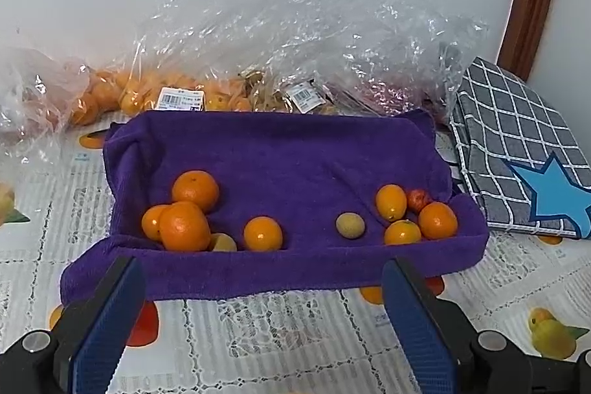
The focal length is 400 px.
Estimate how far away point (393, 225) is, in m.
0.34
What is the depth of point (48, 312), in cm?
25.5
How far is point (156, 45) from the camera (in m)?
0.50
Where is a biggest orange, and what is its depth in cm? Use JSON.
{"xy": [182, 223], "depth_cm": 30.1}
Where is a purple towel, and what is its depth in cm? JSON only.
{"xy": [297, 170], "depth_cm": 42.9}
